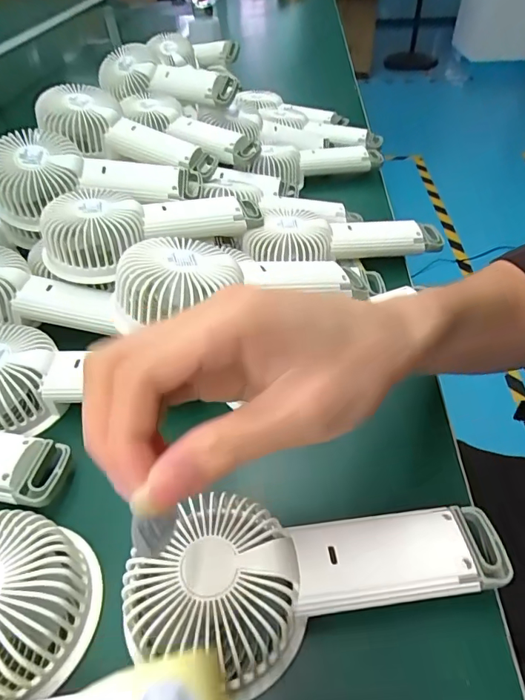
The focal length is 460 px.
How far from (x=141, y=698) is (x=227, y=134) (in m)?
0.532

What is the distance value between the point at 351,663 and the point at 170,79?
596mm

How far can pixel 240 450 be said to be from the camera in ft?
0.529

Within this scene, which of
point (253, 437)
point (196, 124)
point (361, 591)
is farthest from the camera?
point (196, 124)

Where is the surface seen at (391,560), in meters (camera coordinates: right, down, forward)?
(0.061, 0.100, 0.218)

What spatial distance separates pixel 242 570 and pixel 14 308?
263 millimetres

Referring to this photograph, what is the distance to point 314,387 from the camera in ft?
0.555

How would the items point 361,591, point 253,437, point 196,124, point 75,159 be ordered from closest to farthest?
point 253,437 < point 361,591 < point 75,159 < point 196,124

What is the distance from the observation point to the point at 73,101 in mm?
450

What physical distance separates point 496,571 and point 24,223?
1.402 feet

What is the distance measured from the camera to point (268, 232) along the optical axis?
0.410 metres

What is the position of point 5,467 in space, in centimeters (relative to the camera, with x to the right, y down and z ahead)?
(-14.7, 6.7, 26.4)

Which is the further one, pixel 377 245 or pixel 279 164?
pixel 279 164

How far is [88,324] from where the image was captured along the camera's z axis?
360 millimetres

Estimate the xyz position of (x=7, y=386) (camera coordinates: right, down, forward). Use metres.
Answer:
(-0.167, 0.024, 0.301)

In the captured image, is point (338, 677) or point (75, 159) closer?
point (338, 677)

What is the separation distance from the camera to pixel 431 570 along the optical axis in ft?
0.706

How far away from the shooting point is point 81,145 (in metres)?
0.461

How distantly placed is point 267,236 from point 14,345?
219mm

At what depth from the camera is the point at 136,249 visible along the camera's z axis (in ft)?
1.006

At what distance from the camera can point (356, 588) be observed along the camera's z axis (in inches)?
8.31

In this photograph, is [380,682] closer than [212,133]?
Yes

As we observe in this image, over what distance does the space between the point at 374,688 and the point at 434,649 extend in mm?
34
